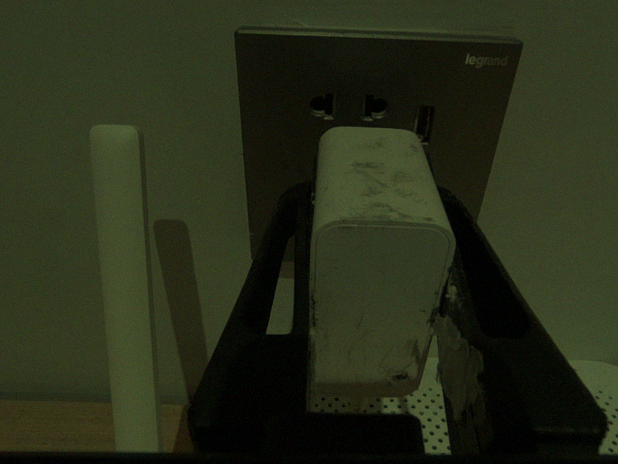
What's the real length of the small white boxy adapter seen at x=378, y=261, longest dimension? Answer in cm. 7.0 centimetres
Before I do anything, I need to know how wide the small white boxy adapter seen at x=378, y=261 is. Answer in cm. 3.0 centimetres
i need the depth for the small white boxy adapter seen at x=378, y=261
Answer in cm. 9.5 centimetres
